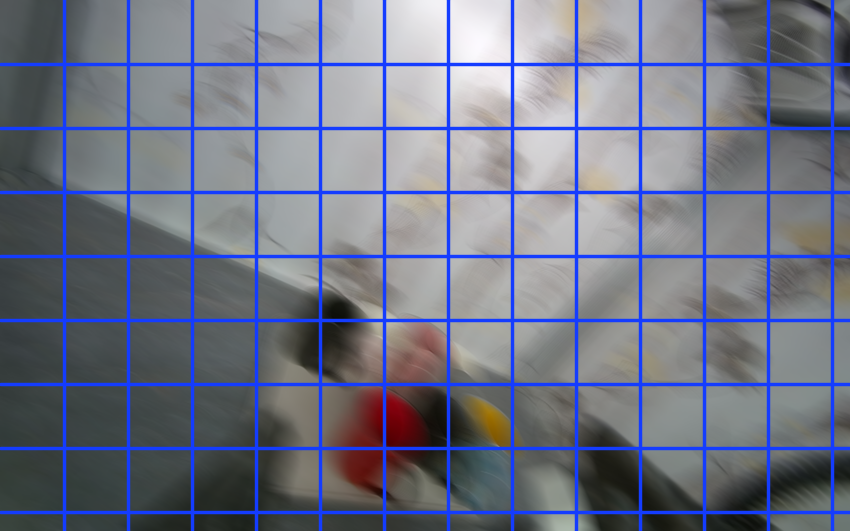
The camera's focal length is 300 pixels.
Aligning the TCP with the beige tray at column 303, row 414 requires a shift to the left.
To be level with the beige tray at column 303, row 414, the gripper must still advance 22.9 cm.
